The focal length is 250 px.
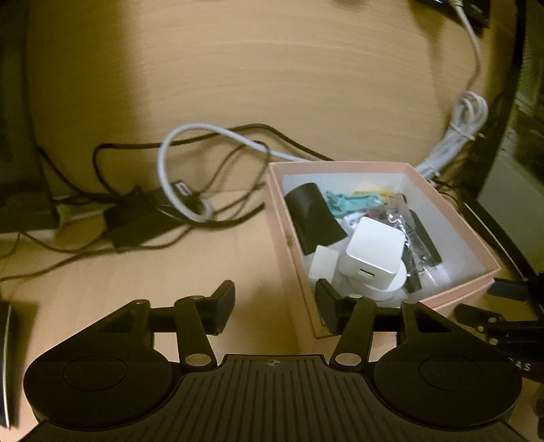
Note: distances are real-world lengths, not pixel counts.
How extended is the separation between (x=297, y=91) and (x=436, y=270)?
262 millimetres

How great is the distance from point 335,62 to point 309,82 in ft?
0.13

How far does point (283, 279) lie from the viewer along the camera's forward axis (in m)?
0.23

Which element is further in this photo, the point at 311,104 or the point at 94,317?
the point at 311,104

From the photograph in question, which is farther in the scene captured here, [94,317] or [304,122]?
[304,122]

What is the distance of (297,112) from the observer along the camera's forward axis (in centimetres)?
28.6

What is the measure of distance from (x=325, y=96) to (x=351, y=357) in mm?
292

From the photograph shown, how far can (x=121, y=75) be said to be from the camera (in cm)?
21.3

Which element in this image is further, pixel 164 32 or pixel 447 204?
pixel 447 204

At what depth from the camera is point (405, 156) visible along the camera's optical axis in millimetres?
347

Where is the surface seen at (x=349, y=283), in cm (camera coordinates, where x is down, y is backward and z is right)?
(4.8, -19.6, 6.1)

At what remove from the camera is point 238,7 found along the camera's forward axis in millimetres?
193

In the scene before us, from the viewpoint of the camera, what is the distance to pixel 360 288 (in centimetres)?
19.1

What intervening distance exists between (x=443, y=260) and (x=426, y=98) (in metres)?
0.23

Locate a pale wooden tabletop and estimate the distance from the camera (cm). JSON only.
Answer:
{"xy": [231, 252], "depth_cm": 26.1}

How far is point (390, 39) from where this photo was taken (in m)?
0.23

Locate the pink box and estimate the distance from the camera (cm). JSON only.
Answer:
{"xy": [452, 217], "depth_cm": 23.4}

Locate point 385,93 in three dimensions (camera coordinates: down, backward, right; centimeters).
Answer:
(-17.3, -27.9, 14.7)

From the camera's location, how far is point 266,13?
20.2 centimetres
